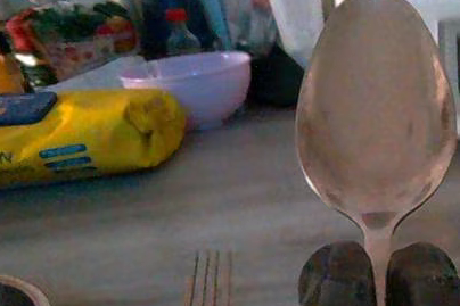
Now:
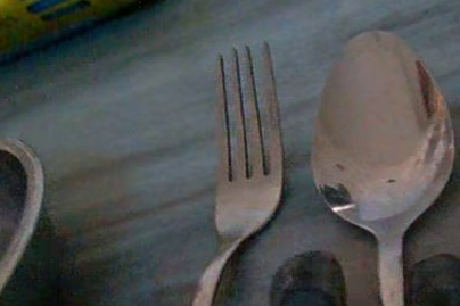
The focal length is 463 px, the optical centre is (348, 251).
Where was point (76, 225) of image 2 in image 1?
out of view
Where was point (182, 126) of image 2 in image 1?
[154, 286]
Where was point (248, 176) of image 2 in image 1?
out of view
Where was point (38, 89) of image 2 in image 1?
[31, 223]
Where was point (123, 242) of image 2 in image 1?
out of view
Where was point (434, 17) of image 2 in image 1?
hidden
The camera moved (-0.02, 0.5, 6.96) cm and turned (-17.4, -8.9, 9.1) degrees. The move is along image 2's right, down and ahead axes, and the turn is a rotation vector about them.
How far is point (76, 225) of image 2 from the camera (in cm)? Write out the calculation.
Same point in image 1: out of view, so can't triangulate
Depth by eye ≈ 15.8 cm
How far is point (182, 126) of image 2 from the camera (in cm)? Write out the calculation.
Same point in image 1: (154, 286)
Lens distortion: small
Corrected for the turn = (154, 286) rotated by (17.4, 8.9, -9.1) degrees = (229, 170)
Parallax in x = 229 − 182 = 47 px
Pixels from centre = 229 − 348 = -119 px
Depth = (focal length × move right − pixels from centre × move ahead) / parallax = (463 × (-0.02) − (-119) × 6.96) / 47 = (-9.26 − (-828.24)) / 47 = 818.98 / 47 = 17.4 cm
